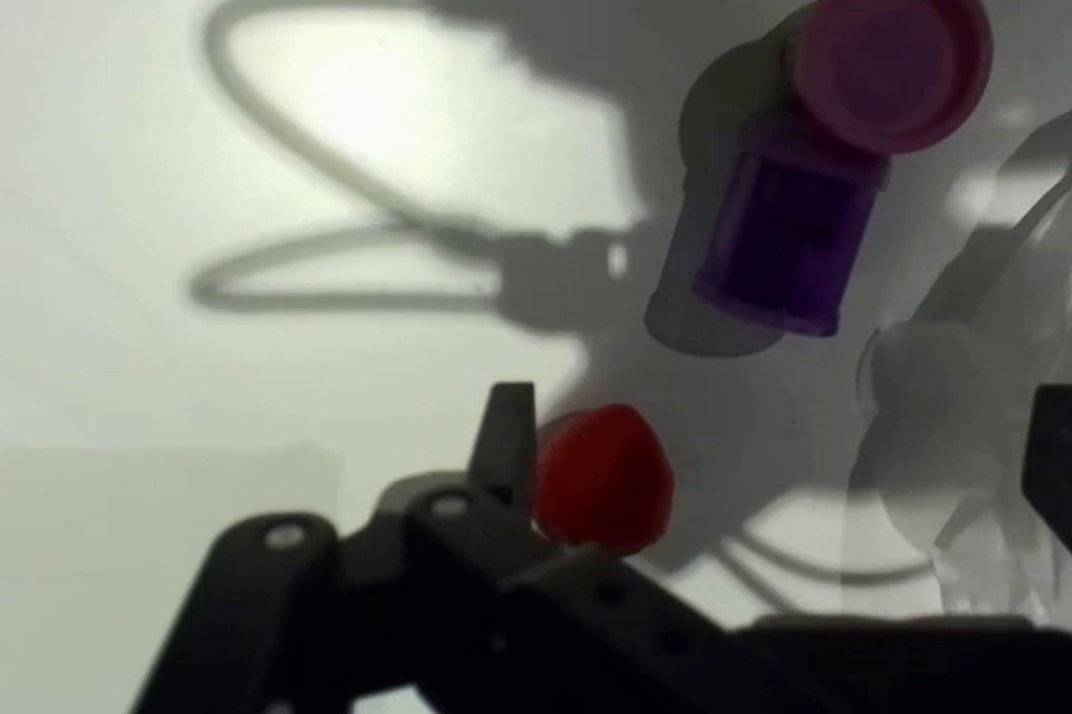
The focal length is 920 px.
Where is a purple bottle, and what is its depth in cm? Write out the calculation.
Position in the image: (805, 183)
Endpoints: (725, 199), (859, 245)
Apparent size = sqrt((859 - 725)^2 + (245 - 199)^2) = 142 px
Actual size: about 4.1 cm
Distance from the camera = focal length * actual size / apparent size = 920 * 4.1 / 142 = 26.6 cm
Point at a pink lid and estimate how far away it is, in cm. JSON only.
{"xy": [894, 39], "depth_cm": 23.9}
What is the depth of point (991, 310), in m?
0.303
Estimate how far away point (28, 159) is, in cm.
27.6
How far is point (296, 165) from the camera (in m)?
0.283
